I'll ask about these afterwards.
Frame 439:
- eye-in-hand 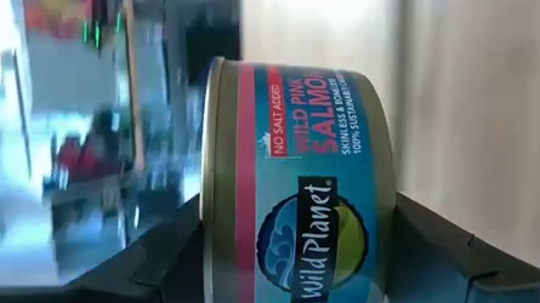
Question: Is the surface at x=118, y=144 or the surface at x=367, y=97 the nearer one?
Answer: The surface at x=367, y=97

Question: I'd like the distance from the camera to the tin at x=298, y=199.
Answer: 8.9 centimetres

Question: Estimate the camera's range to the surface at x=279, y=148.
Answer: 9.1 centimetres

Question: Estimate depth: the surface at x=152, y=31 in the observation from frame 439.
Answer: 333.0 centimetres

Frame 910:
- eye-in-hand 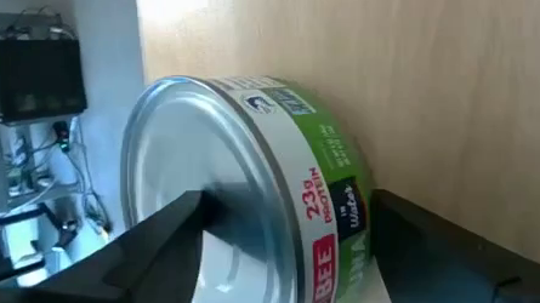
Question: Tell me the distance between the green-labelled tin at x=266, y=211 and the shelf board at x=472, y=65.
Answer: 5.7 centimetres

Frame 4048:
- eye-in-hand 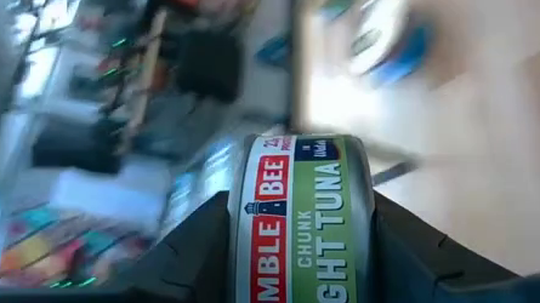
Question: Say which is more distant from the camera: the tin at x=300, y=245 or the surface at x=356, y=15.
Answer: The surface at x=356, y=15

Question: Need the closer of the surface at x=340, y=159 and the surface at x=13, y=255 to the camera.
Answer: The surface at x=340, y=159

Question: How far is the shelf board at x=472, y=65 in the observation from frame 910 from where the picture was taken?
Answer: 8.9 centimetres

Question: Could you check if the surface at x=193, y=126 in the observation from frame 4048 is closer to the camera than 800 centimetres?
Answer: Yes

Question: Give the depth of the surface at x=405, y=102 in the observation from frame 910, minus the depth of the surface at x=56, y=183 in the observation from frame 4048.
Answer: -381.4 centimetres

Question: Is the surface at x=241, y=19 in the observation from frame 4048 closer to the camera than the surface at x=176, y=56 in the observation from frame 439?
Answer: No

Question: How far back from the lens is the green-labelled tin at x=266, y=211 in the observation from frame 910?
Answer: 9.1 centimetres

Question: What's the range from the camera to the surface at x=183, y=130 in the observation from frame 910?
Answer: 10.8 centimetres

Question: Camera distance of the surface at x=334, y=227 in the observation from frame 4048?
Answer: 8.1 centimetres

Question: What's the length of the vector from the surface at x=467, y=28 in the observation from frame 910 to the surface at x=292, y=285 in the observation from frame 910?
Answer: 6.9 centimetres

